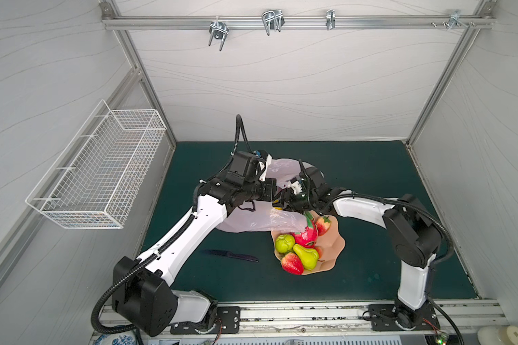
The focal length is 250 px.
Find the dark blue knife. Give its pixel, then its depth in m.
(249, 258), 0.872 m
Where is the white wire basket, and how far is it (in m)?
(96, 182), 0.699 m
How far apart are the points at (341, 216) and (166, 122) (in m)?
0.912
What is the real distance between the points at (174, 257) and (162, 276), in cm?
3.5
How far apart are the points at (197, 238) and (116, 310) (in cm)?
17.3
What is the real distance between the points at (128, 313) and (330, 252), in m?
0.605
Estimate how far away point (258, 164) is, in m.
0.630
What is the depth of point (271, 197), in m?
0.696
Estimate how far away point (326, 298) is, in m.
0.794
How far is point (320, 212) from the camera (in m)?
0.720
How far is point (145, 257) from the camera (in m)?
0.430
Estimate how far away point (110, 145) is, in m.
0.772
